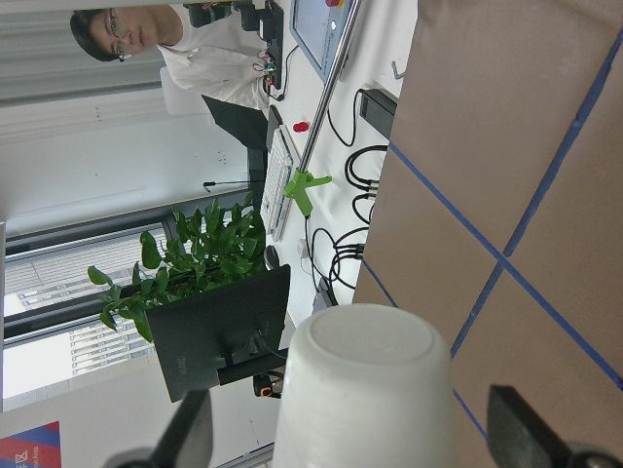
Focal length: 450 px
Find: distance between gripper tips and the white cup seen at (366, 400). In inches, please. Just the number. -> 1.0
